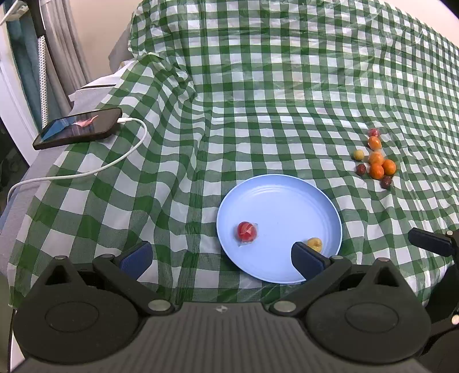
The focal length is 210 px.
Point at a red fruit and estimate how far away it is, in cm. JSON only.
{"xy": [246, 229], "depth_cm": 30.6}
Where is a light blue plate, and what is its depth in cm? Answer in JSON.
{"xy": [289, 210], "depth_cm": 35.0}
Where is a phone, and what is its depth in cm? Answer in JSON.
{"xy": [89, 126], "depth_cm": 26.6}
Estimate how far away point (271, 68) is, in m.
0.550
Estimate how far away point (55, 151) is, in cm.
23.8
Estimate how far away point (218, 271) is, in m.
0.288
